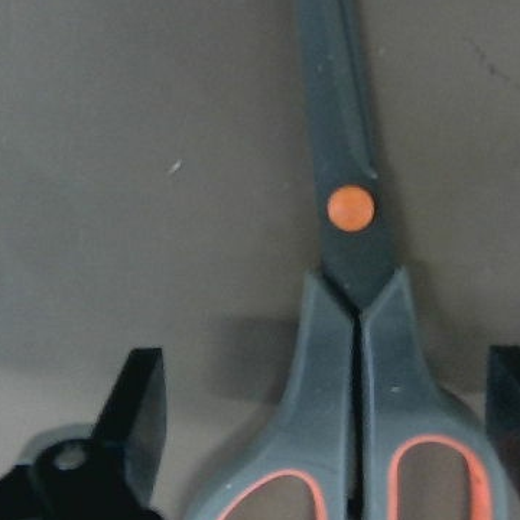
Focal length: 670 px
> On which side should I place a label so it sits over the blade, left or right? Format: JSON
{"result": "right"}
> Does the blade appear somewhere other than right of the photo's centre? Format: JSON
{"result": "no"}
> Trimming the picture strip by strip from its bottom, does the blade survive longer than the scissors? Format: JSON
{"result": "yes"}
